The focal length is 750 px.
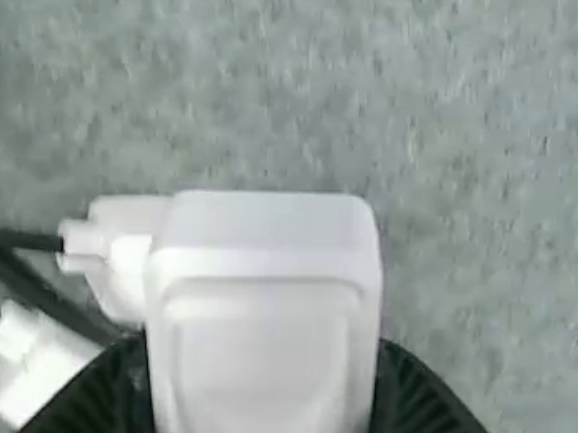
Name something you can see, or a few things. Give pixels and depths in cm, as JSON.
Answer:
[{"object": "white plug", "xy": [260, 288], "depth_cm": 11.4}]

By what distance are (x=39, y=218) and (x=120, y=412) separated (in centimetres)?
7.9

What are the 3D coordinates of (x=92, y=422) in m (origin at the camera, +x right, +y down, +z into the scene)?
(-0.027, 0.028, 0.103)

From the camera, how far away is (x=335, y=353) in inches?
4.48

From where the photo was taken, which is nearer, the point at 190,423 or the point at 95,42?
the point at 190,423

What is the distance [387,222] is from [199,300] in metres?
0.117

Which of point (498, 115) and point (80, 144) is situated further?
point (498, 115)

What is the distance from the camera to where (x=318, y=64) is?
20.4cm

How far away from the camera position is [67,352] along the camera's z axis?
0.502 ft

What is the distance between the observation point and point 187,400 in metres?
0.112

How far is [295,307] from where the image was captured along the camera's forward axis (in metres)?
0.114

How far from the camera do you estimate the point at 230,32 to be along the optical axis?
19.0 centimetres

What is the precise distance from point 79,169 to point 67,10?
0.116 ft

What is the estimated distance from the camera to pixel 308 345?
11.4cm

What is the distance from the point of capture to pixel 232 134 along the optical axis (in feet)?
0.636

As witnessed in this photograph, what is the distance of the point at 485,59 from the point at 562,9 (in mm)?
36

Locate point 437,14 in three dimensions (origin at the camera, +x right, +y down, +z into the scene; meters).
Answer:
(0.043, -0.059, 0.221)
